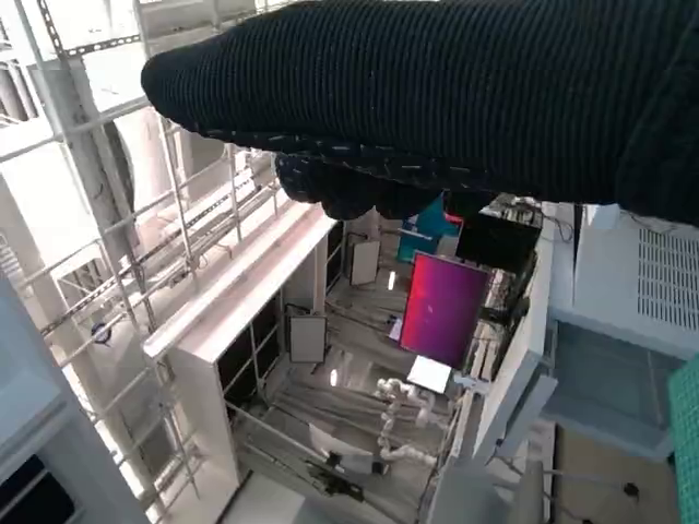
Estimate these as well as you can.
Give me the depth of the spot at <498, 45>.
6.0 cm
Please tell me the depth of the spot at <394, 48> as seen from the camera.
6.5 cm
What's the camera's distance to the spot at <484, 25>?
6.1 cm
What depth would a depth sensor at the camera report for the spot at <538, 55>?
5.8 cm
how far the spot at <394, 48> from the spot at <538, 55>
2.0 cm
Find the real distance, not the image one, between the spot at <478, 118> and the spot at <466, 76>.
0.6 cm
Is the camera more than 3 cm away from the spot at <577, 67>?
yes
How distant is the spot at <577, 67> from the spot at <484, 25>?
1.4 cm
